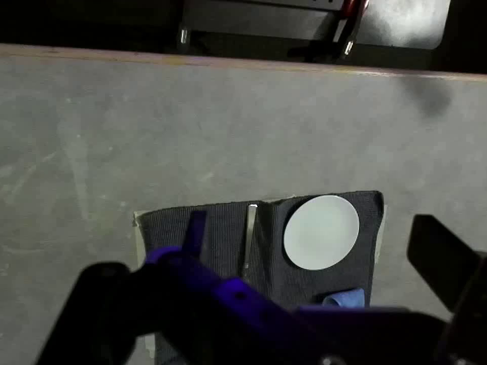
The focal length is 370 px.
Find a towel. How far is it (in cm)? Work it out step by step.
Position in the image: (349, 298)
Opposite edges: (324, 298), (364, 298)
Apparent span = 364 - 324 = 40 px
True span: about 7.7 cm
Distance = focal length * true span / apparent span = 370 * 7.7 / 40 = 71.2 cm
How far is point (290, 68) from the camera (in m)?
0.550
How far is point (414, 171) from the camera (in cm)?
66.6
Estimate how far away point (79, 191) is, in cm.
52.4
